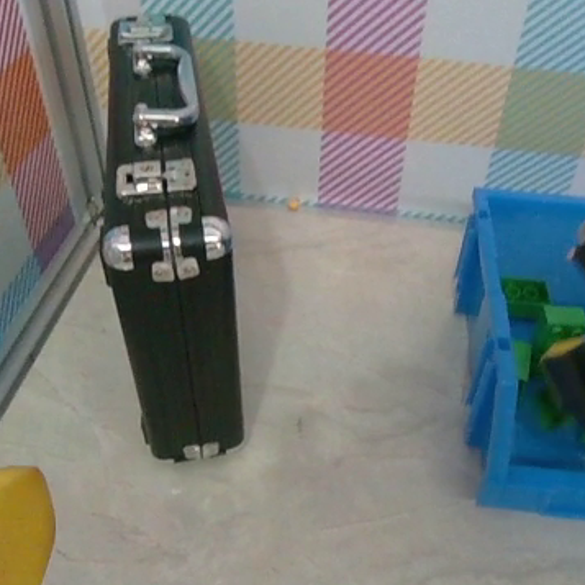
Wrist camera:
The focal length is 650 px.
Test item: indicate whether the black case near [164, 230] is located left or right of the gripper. Pretty sure it's left.
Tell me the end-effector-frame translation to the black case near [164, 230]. Shift 0.078 m left, 0.055 m down and 0.224 m forward.
